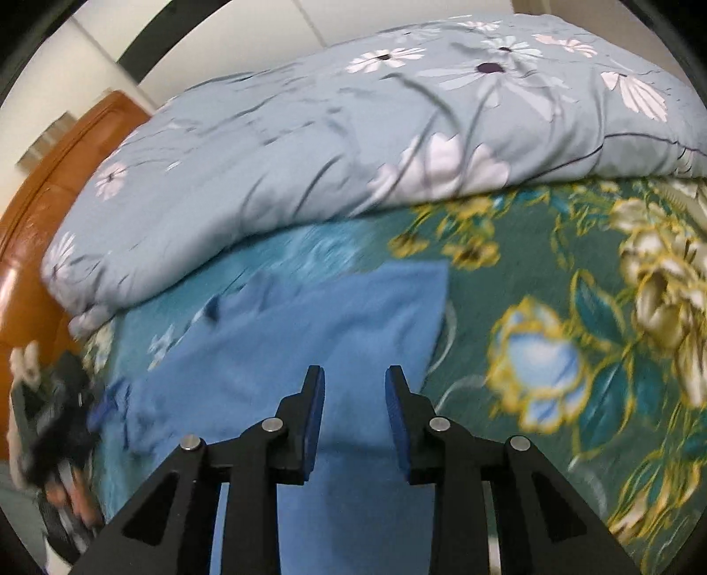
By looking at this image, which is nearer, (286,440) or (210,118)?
(286,440)

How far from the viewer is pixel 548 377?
0.133m

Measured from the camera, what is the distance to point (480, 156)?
0.186m

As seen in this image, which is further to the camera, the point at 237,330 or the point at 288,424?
the point at 237,330

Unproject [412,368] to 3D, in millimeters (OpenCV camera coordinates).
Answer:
(37, 38, 161)

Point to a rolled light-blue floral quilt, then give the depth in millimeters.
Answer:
(332,133), 262 millimeters

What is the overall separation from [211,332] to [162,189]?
655 millimetres

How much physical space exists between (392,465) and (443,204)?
210 millimetres

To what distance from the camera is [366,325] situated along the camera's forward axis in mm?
183

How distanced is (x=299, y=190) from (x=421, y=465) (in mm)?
260

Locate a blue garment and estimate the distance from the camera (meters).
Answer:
[309,336], 0.198 meters

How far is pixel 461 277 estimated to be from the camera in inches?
7.41

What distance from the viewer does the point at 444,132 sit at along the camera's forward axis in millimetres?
200

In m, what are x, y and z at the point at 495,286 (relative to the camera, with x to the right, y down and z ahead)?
(0.101, -0.013, 0.174)

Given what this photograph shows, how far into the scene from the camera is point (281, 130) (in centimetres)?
36.0

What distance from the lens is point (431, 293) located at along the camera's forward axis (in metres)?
0.177

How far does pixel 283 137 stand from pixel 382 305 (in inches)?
11.46

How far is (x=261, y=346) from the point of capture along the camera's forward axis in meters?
0.214

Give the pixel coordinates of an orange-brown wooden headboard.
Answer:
[49, 199]

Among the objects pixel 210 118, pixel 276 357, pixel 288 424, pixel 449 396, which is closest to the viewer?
pixel 288 424
